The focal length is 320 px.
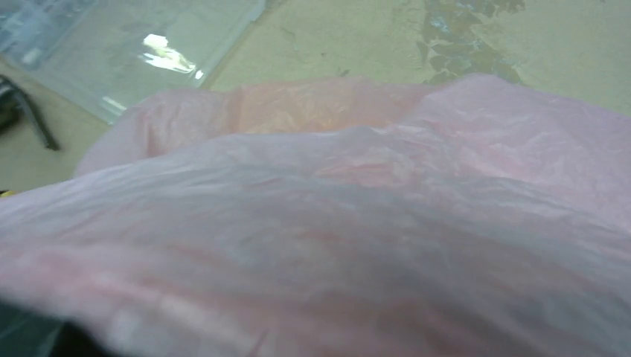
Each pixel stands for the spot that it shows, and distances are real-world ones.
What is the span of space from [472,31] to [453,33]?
0.71 inches

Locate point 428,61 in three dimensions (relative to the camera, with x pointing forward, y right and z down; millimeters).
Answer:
(294, 98, -111)

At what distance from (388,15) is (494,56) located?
0.349 feet

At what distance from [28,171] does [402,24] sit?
0.35 metres

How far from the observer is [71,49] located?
29.3cm

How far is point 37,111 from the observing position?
0.28 metres

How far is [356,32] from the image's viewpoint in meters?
0.30

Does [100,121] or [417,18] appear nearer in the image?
[100,121]

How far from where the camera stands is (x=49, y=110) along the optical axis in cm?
27.7

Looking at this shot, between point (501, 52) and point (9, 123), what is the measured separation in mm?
437

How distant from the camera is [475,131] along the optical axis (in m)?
0.18

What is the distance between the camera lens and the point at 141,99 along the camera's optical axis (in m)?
0.28

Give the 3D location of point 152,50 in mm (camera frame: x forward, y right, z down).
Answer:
(295, -156, -122)

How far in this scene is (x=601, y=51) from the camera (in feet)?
0.98

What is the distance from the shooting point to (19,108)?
27.0 cm

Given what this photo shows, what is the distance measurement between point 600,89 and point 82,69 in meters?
0.47

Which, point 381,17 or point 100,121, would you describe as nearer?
point 100,121

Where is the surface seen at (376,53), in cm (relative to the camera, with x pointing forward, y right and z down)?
(29.6, 5.1, -11.9)

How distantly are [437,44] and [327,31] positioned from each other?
10.3 cm

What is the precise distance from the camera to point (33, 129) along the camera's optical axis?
0.27m
